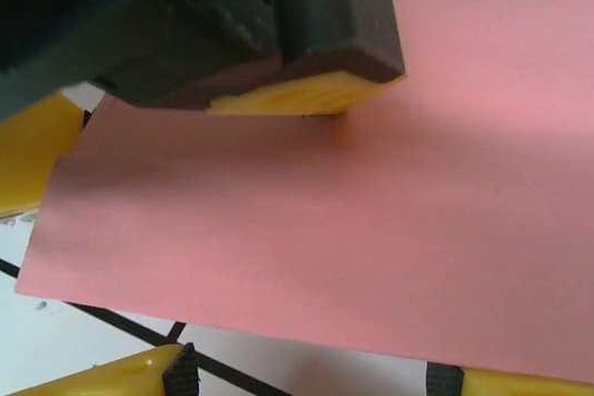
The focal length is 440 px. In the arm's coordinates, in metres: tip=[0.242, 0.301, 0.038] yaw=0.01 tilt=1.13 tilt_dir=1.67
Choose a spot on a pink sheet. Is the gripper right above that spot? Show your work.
Pink sheet: at (414, 188)
Spot straight below the gripper: (311, 366)
Gap right in the image ≈ 0.026 m
Gap up in the image ≈ 0.033 m
Image right, in the arm's axes = (cos(yaw), sin(yaw)) = (cos(0.01), sin(0.01)) = (1.000, 0.010)
Image up, in the arm's axes = (-sin(yaw), cos(yaw)) = (-0.010, 1.000)
Move = gap right × image right + gap up × image up = 0.026 × (1.000, 0.010) + 0.033 × (-0.010, 1.000) = (0.026, 0.033) m
New position = tip + move = (0.242, 0.301) + (0.026, 0.033) = (0.268, 0.334) m
Distance to move = √(0.026² + 0.033²) = 0.042 m
Lined up (within 0.02 m)? 0.042 ≥ 0.02, so no
